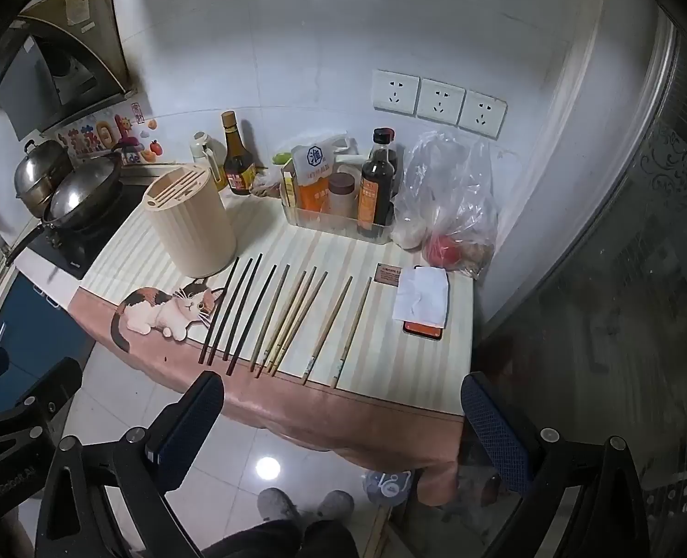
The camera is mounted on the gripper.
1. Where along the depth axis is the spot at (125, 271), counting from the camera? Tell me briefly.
The distance from the camera to the spot at (125, 271) is 58 cm.
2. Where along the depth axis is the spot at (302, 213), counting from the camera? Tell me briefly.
The distance from the camera to the spot at (302, 213) is 63 cm.
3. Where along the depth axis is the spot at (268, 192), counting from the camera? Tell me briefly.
The distance from the camera to the spot at (268, 192) is 72 cm.
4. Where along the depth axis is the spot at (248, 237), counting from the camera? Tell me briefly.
The distance from the camera to the spot at (248, 237) is 64 cm.
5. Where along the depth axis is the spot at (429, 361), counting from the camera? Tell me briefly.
The distance from the camera to the spot at (429, 361) is 48 cm.
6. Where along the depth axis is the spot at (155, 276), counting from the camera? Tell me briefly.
The distance from the camera to the spot at (155, 276) is 57 cm.
